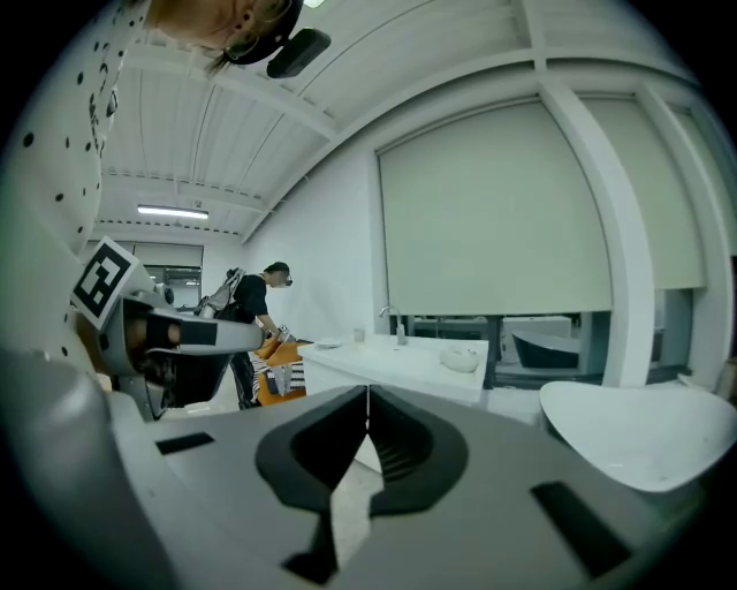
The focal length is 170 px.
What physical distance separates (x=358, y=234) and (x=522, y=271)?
80.7 cm

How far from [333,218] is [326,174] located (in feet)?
1.110

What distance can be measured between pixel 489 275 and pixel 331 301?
0.924 meters

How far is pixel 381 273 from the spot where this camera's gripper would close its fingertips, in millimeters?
821

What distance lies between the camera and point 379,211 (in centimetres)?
84.5

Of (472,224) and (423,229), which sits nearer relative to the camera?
(472,224)

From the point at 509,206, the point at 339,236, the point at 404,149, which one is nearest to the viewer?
the point at 509,206

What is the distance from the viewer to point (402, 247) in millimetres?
828

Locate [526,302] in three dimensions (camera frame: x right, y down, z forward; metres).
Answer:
(0.621, 0.027, 0.552)

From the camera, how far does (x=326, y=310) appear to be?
118.4cm

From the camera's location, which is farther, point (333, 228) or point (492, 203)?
point (333, 228)

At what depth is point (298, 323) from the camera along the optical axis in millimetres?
1387

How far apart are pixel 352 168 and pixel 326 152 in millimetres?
283

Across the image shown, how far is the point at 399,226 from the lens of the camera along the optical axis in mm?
809

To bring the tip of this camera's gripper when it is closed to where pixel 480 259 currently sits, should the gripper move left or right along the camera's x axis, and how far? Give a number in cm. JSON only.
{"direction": "right", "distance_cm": 46.4}

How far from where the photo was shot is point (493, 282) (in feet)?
2.048

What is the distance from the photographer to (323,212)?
109.3 cm

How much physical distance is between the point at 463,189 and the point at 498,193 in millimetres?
140

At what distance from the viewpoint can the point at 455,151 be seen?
0.564m

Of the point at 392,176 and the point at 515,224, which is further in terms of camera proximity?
the point at 392,176

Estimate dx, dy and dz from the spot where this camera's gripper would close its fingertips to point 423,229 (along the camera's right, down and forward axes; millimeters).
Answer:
(249, -355, 642)

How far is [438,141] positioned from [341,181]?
60.3 centimetres

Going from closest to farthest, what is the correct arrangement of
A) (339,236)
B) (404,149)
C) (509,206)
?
(509,206) → (404,149) → (339,236)

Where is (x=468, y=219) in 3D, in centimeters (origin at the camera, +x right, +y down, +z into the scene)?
(40.3, -31.5, 62.8)

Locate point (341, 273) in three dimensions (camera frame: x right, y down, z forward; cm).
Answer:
(-17.9, -13.7, 105.7)

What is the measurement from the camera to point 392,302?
36.42 inches
